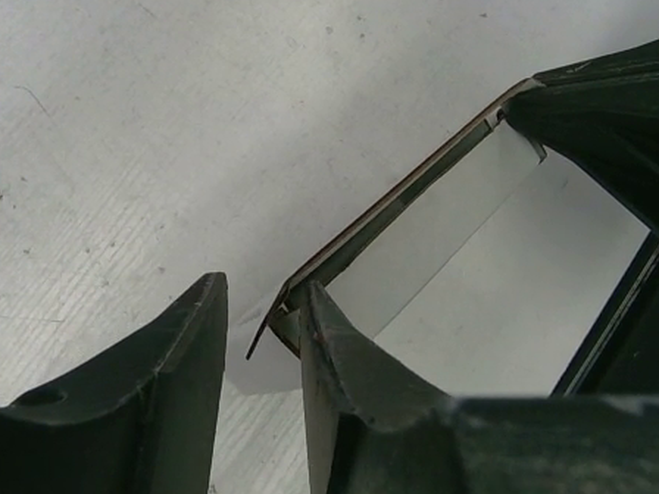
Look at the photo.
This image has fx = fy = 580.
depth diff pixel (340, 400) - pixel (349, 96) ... -216 millimetres
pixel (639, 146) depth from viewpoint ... 178 millimetres
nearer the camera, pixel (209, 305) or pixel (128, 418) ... pixel (128, 418)
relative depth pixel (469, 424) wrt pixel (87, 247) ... -219 millimetres
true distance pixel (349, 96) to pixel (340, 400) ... 237 millimetres
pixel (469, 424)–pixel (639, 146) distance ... 172 millimetres
